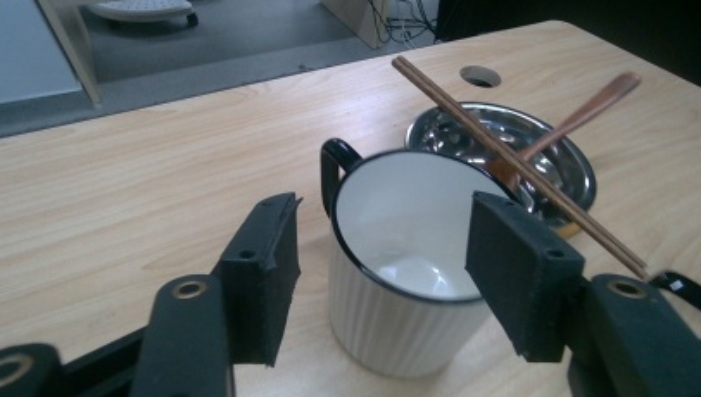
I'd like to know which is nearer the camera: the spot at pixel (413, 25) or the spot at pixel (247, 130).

The spot at pixel (247, 130).

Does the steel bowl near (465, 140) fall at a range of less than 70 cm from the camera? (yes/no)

Yes.

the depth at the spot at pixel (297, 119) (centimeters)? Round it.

About 36 cm.

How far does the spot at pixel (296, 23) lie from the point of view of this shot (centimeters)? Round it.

About 183 cm.

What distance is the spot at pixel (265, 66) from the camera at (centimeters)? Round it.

About 155 cm.

